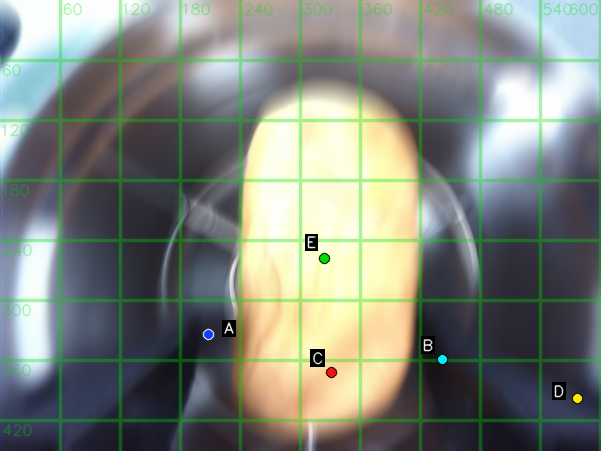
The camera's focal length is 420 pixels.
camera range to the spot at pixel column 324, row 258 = 9.9 cm
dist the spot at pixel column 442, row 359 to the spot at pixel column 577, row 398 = 3.5 cm
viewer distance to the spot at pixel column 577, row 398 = 10.3 cm
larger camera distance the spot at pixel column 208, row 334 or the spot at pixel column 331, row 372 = the spot at pixel column 208, row 334
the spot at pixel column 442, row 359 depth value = 10.2 cm
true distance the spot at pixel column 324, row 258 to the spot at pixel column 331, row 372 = 2.6 cm
